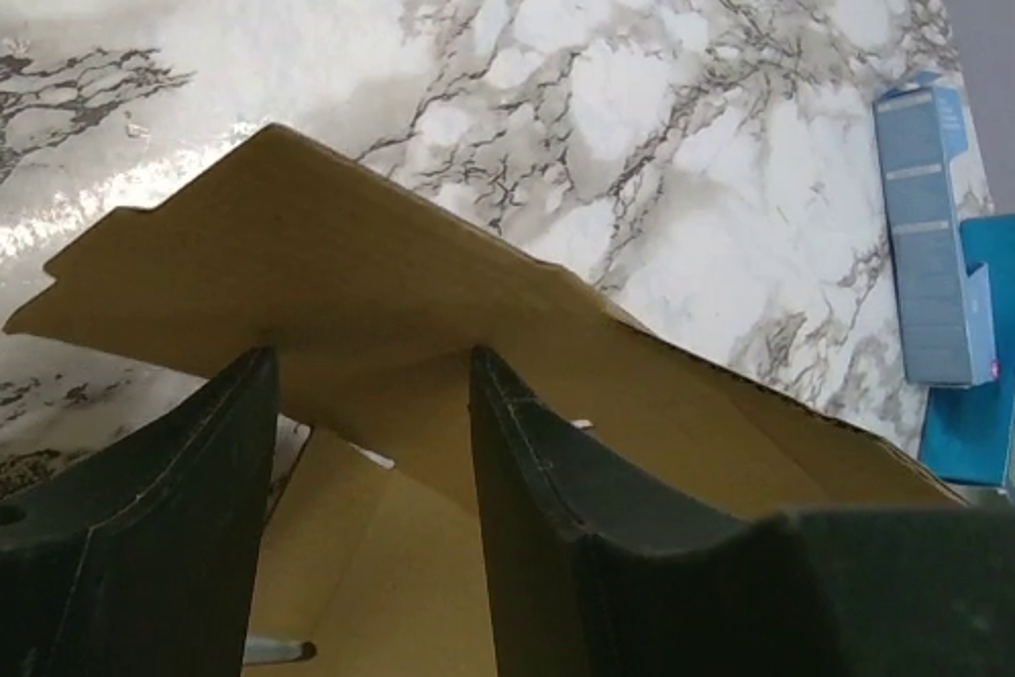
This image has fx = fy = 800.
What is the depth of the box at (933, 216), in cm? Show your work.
Real span ≈ 16.5 cm
Opposite edges: (916, 77), (954, 384)
Span in pixels = √((954 - 916)² + (384 - 77)²) = 309 px
Depth = focal length · real span / span in pixels = 800 · 16.5 / 309 = 42.7 cm
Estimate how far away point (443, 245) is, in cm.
12.9
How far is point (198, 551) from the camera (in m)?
0.09
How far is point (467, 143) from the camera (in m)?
0.25
